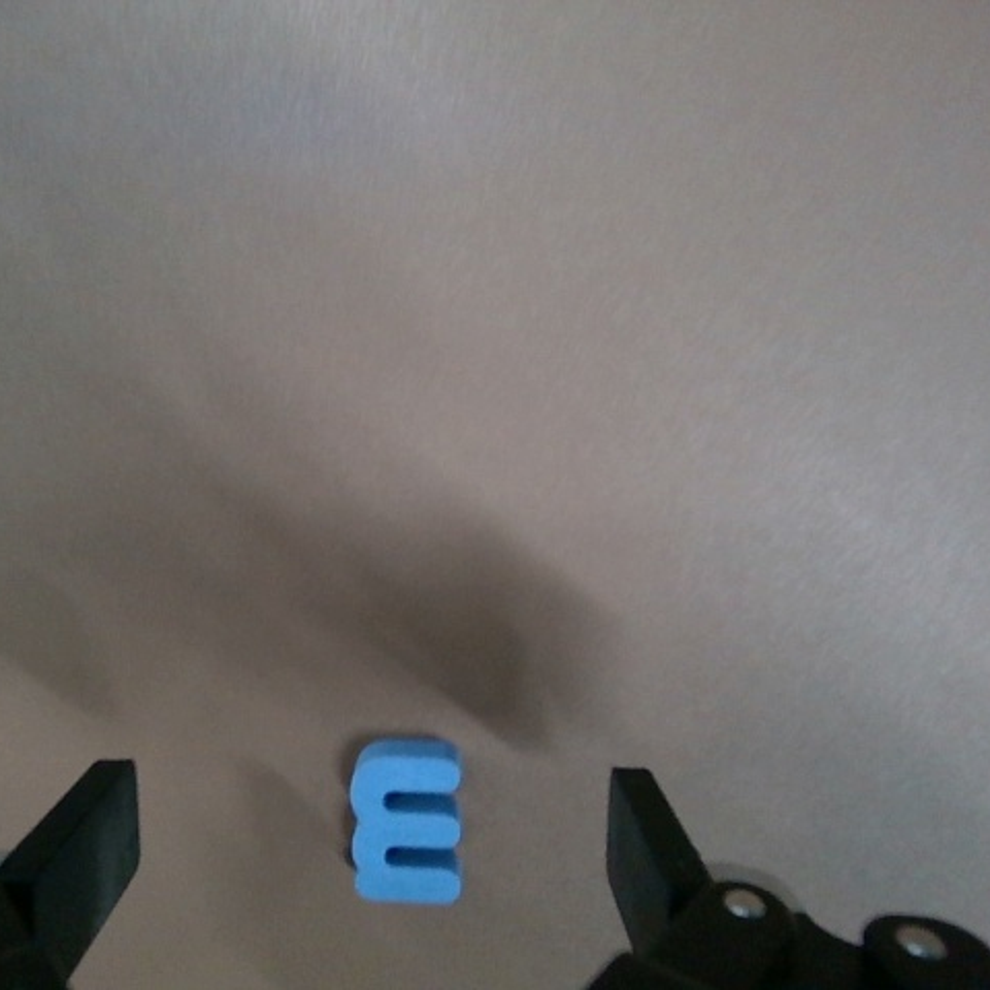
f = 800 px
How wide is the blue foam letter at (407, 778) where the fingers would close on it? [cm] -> 2.2
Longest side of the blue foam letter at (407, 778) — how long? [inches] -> 1.5
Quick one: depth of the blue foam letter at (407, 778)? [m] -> 0.171
